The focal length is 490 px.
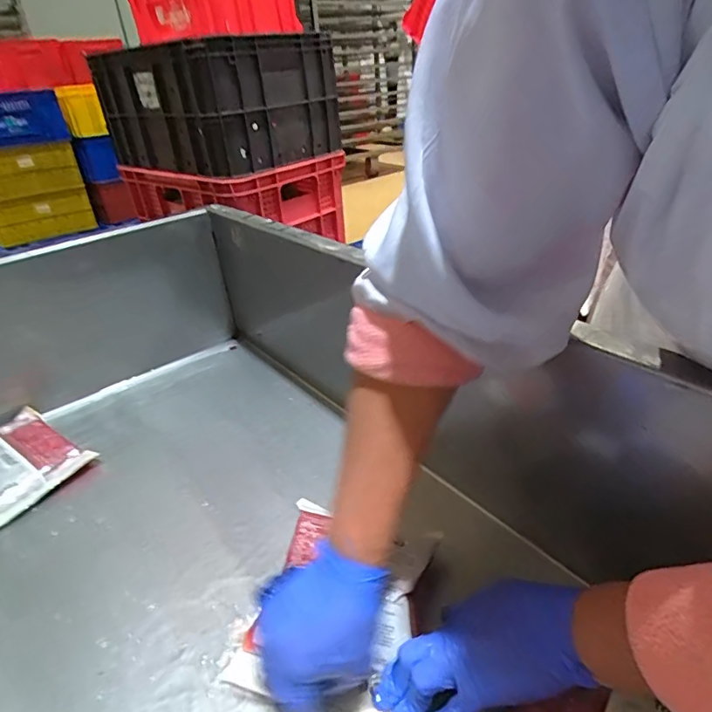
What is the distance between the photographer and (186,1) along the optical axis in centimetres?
129.8

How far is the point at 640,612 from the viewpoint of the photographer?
278 mm

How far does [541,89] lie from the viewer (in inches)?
7.69

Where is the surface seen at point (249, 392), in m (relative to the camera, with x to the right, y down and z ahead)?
(-0.162, 0.055, 0.743)

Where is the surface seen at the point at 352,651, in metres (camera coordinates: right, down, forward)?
(-0.003, 0.204, 0.337)

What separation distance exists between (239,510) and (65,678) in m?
0.20

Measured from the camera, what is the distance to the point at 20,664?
0.41 meters

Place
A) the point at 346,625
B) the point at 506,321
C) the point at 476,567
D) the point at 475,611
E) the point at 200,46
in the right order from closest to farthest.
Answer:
the point at 506,321
the point at 346,625
the point at 475,611
the point at 476,567
the point at 200,46

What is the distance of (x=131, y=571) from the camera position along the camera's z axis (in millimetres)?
490

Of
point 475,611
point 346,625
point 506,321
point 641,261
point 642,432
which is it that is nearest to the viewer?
point 641,261

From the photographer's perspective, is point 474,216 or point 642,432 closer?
point 474,216

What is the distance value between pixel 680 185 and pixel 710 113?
33 millimetres

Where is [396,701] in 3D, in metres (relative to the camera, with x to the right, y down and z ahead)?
(0.030, 0.258, 0.364)

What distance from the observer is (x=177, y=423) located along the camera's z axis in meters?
0.68

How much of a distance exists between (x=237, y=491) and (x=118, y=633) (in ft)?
0.59

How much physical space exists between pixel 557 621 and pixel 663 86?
0.32 metres

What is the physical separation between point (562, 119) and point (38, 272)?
0.69 metres

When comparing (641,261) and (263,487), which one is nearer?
(641,261)

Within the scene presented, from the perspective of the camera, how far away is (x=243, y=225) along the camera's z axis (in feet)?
2.35

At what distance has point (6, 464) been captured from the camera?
58.6 centimetres

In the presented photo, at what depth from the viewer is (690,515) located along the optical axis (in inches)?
17.77

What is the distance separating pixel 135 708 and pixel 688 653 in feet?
1.27

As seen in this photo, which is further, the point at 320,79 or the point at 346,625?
the point at 320,79
